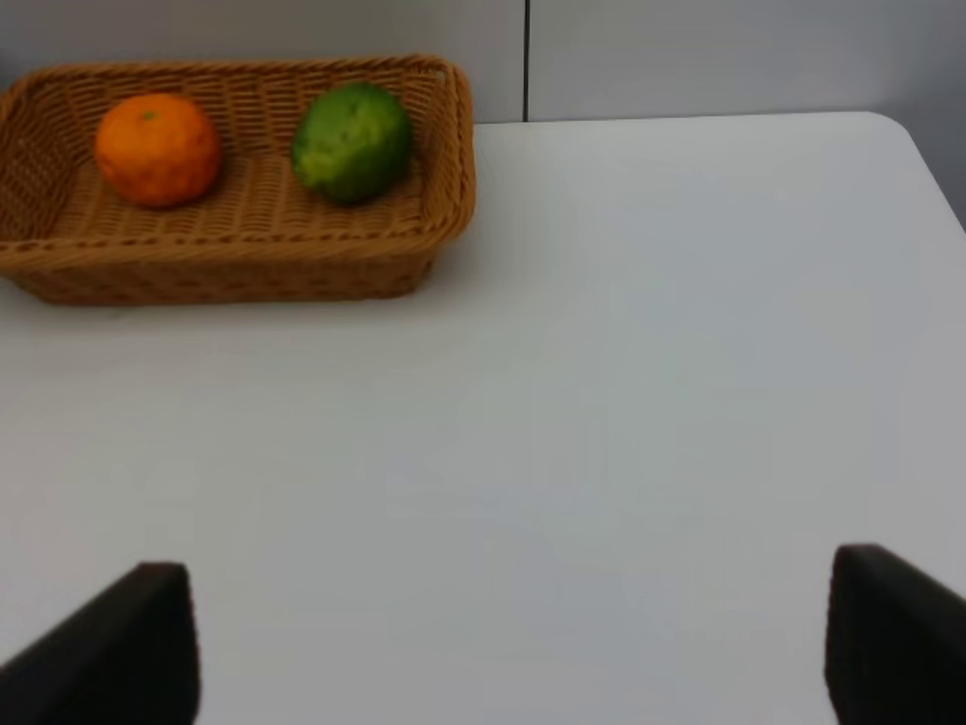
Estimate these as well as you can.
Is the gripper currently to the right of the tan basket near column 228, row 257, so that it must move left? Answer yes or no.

yes

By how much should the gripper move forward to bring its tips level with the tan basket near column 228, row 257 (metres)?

approximately 0.370 metres

